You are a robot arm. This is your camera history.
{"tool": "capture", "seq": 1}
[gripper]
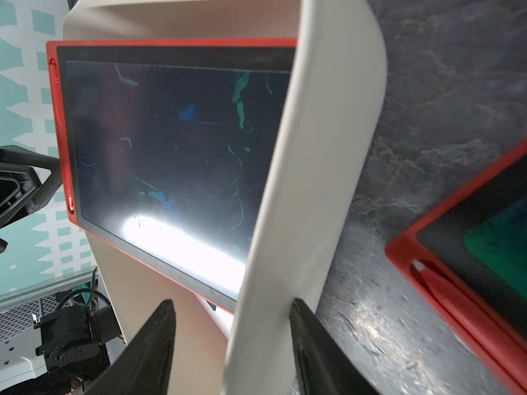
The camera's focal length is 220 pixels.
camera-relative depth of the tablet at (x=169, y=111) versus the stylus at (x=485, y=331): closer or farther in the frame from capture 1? Farther.
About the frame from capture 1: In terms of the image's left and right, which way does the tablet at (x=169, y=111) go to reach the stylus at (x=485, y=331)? Right.
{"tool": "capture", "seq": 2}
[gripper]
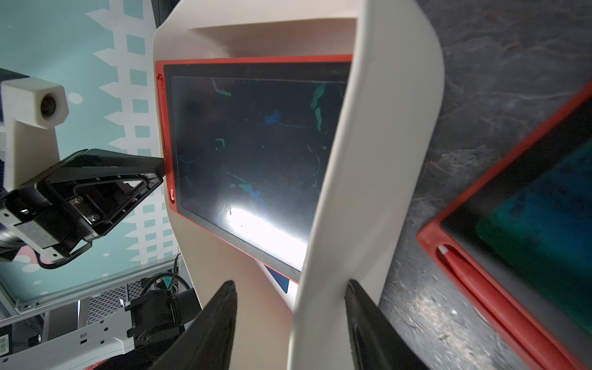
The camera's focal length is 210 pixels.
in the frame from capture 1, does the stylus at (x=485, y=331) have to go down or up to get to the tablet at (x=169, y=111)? Up.
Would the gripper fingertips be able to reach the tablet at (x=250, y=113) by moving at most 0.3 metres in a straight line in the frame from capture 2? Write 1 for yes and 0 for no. 1
